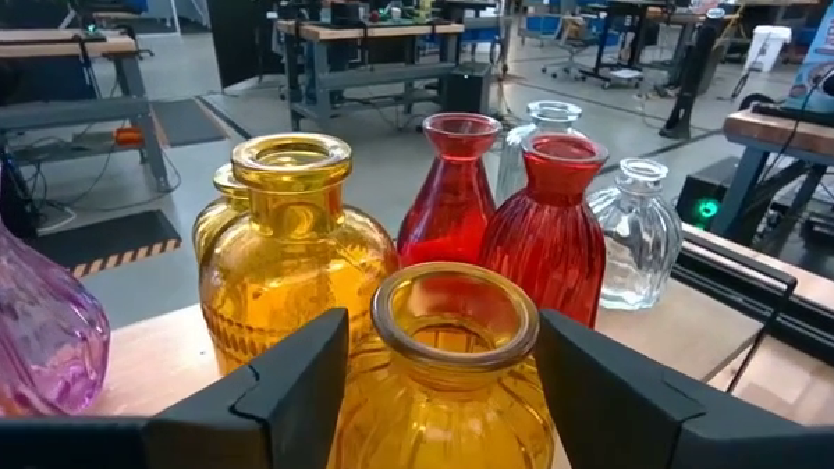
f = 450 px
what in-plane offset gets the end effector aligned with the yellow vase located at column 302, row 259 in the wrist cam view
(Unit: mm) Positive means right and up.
[-42, +6]
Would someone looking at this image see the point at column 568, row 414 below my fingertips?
yes
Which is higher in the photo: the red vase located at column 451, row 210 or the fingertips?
the red vase located at column 451, row 210
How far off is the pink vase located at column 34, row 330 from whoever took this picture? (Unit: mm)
166
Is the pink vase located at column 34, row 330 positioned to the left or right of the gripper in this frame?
left
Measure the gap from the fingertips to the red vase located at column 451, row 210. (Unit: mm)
146
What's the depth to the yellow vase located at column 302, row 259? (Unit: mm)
138
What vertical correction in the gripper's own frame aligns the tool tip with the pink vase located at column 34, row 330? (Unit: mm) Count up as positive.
-29
